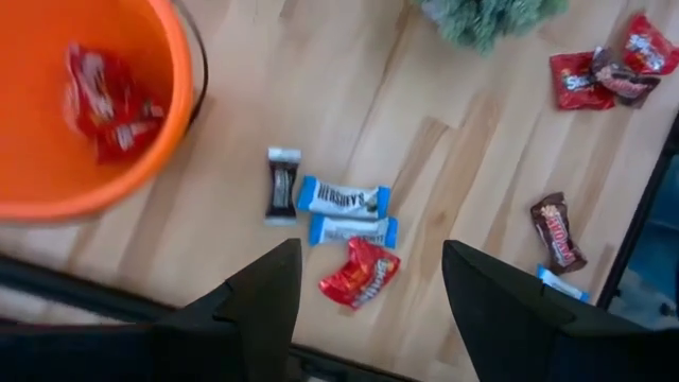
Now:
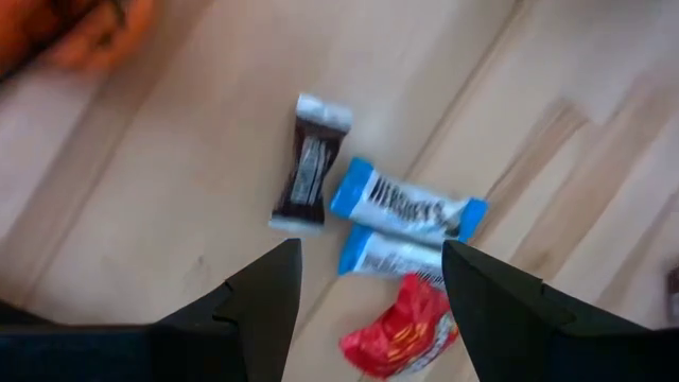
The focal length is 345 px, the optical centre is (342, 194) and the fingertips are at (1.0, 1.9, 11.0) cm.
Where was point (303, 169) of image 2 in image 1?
[278, 188]
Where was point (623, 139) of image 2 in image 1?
[475, 133]
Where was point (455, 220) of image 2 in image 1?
[372, 201]
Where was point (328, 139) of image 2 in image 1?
[289, 169]
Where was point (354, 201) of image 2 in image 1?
[310, 200]
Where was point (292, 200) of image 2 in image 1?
[274, 206]
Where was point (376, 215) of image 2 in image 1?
[324, 207]
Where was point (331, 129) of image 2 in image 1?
[290, 163]
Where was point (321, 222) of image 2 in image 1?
[294, 216]
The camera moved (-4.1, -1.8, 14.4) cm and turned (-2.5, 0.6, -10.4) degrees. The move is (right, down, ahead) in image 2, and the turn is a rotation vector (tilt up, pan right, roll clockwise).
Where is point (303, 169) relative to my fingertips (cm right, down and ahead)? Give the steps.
In image 1: (278, 188)
Lens distortion: small, but the parallax is too slight for a reliable depth
Depth ≈ 18.0 cm
Right of the camera = (x - centre x) · depth / focal length = (303 - 342) · 18.0 / 345 = -2.0 cm
Down from the camera = (y - centre y) · depth / focal length = (169 - 194) · 18.0 / 345 = -1.3 cm
Offset = (right, down, depth) - fingertips = (-2.0, -1.3, 18.0) - (1.0, 1.9, 11.0) = (-3.0, -3.2, 7.0) cm
Between the fingers? no
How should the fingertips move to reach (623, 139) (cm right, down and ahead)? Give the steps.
In image 1: (475, 133)
Lens distortion: small
Without the rotation = (475, 133) rotated by (2.5, -0.6, 10.4) degrees = (482, 143)
Parallax in x = 482 - 623 = -141 px
Pixels from centre = 482 - 342 = 140 px
Depth = (focal length · move right - pixels from centre · move ahead) / parallax = (345 · (-4.1) - 140 · 14.4) / (-141) = (-1414.5 - 2016) / (-141) = -3430.5 / (-141) = 24.3 cm
Right of the camera ≈ 20.1 cm
Down from the camera ≈ -3.9 cm
Offset = (right, down, depth) - fingertips = (20.1, -3.9, 24.3) - (1.0, 1.9, 11.0) = (19.1, -5.8, 13.3) cm
Between the fingers? no
